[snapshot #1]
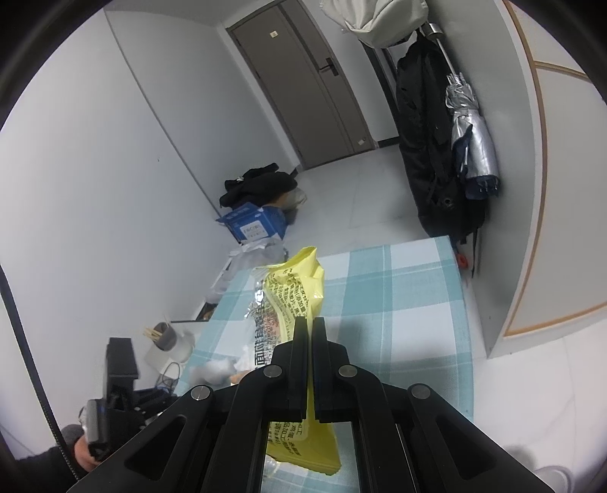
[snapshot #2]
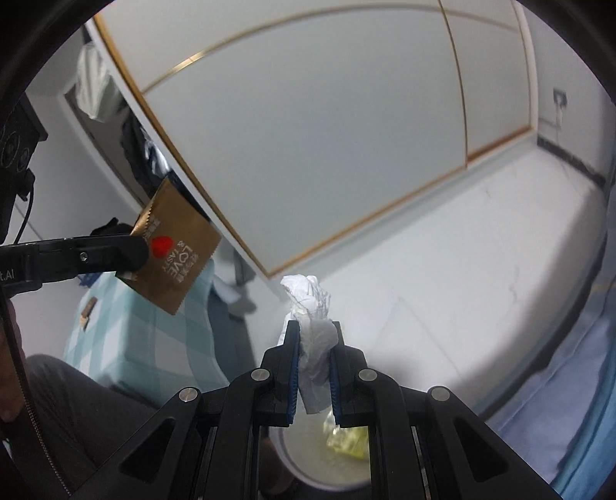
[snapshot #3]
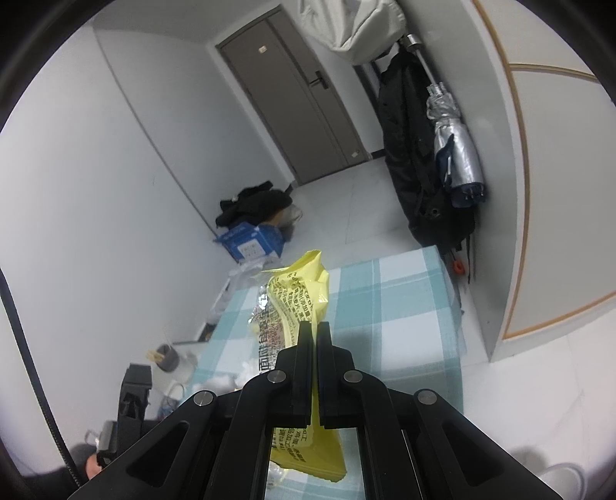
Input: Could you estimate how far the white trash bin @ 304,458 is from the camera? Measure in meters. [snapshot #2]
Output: 0.32
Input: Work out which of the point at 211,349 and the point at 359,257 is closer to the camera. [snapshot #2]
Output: point at 211,349
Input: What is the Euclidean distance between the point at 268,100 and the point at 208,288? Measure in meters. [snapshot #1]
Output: 2.05
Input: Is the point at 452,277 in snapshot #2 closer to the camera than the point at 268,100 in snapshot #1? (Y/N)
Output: Y
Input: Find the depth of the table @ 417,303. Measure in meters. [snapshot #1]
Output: 0.27
